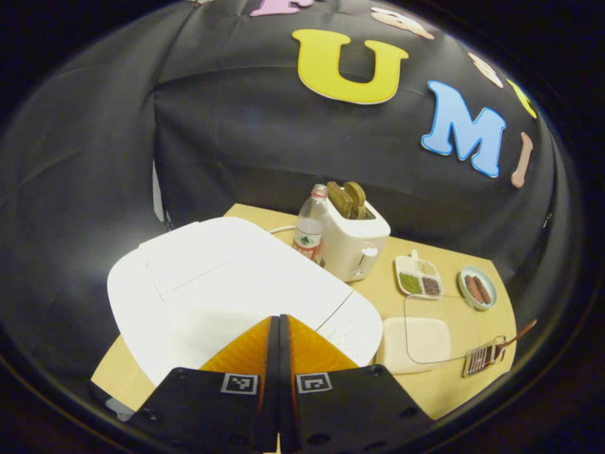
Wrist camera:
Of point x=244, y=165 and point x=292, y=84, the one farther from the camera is point x=244, y=165.
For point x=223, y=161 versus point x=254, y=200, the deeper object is point x=254, y=200.
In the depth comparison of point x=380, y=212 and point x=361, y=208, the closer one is point x=361, y=208.
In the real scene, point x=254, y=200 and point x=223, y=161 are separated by 19.8 cm, point to point.
